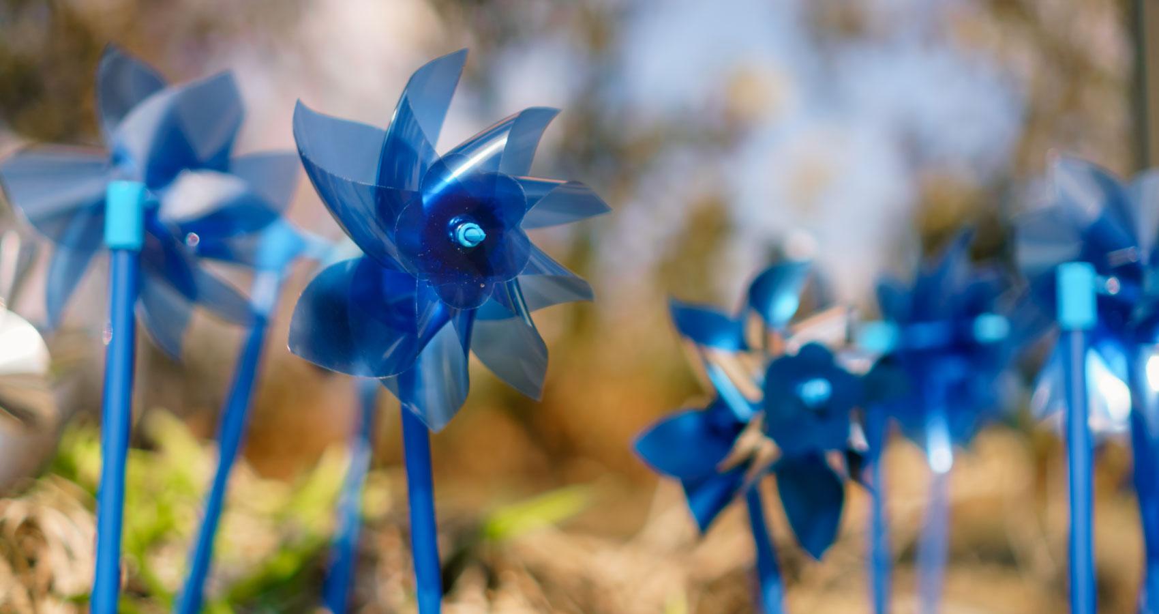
What's the as-the-crow-flies distance from the blue plastic stick at (x=118, y=387) to the pinwheel stem at (x=422, y=513)? Tell me briefly.
approx 138 millimetres
What is the depth value of the shiny metallic blue petal at (x=350, y=179)? Tell me briefly.
Roughly 330 millimetres.
Which is at less depth: the spot at (x=729, y=402) or the pinwheel stem at (x=422, y=513)? Tell me briefly.
The pinwheel stem at (x=422, y=513), I think.
Give me the depth of the blue plastic stick at (x=118, y=387). Tell me briefly.
Estimated at 373 millimetres.
